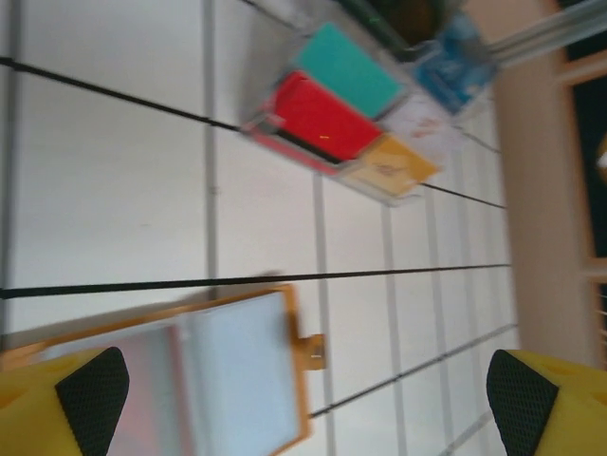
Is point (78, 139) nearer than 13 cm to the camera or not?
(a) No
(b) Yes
a
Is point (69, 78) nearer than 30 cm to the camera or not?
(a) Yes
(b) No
a
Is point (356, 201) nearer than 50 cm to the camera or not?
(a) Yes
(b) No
a
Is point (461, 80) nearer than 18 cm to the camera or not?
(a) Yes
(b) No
b
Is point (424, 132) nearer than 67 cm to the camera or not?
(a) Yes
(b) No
a
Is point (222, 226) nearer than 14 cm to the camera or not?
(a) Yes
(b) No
b
